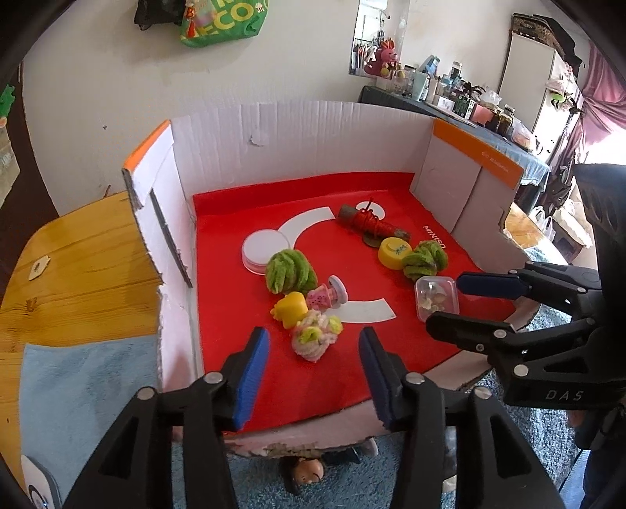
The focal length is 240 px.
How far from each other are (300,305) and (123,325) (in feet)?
0.482

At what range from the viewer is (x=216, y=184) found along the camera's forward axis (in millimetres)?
203

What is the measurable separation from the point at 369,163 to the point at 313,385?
22.4cm

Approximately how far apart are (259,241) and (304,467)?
16.1cm

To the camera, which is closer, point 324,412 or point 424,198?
point 324,412

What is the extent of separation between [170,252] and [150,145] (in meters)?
0.073

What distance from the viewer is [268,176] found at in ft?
0.716

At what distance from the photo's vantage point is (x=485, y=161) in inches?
6.64

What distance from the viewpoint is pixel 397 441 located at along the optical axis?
0.364 feet

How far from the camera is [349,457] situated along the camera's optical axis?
9.7 cm

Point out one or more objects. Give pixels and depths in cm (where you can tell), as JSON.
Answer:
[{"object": "wooden table", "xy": [71, 270]}, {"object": "yellow toy", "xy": [290, 309], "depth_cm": 14.5}, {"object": "red floor", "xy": [287, 390], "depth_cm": 12.6}, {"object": "yellow lid", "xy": [394, 253], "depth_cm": 19.3}, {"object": "pink-and-green fluffy ball", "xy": [316, 338], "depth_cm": 13.1}, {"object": "white lid", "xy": [263, 251], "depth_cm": 18.4}]

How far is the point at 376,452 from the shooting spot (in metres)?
0.097

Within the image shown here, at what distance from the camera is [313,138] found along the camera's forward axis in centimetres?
20.3

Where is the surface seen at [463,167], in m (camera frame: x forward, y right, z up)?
(0.199, 0.158, 0.108)

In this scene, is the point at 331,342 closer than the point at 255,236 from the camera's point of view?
Yes

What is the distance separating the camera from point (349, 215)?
0.220 metres

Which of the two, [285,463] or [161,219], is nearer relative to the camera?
[285,463]

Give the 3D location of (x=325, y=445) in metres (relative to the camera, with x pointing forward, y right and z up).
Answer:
(0.078, 0.005, -0.071)
